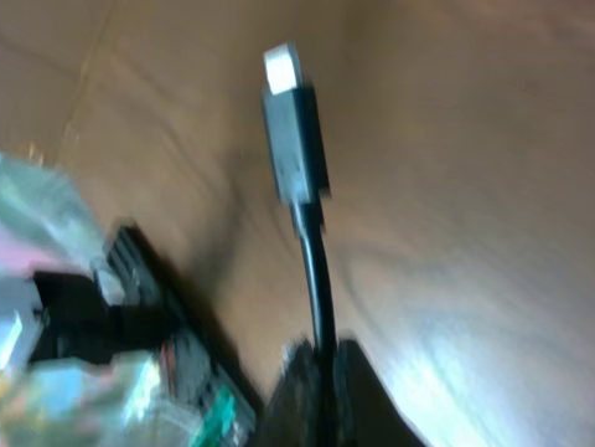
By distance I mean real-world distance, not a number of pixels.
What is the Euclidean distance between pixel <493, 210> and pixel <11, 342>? 15.0 in
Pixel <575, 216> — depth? 9.5 in
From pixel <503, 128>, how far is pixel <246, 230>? 10.6 in
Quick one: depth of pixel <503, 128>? 10.9 in
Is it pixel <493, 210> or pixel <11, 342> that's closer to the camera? Pixel <493, 210>
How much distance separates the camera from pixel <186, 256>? 19.8 in
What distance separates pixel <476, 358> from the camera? 10.5 in
